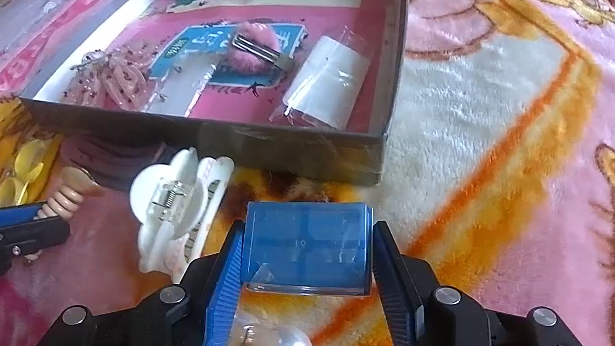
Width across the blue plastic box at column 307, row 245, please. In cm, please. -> 4.2 cm.
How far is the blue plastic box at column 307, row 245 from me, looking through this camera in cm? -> 10.5 cm.
